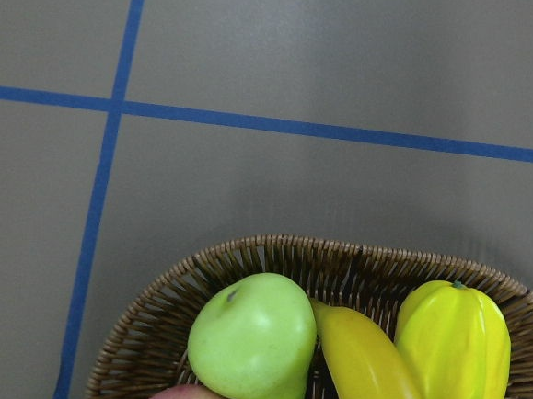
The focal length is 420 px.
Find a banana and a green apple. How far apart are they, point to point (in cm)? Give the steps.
Banana: at (369, 371), depth ~ 22.0 cm
Green apple: at (252, 336), depth ~ 22.8 cm
Difference across the image ~ 6.3 cm
Depth difference = 22.8 - 22.0 = 0.8 cm
Distance = sqrt(difference across the image**2 + depth difference**2) = sqrt(6.3**2 + 0.8**2) = 6.4 cm
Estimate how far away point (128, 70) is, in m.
0.320
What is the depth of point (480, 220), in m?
0.311
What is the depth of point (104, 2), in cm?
32.7
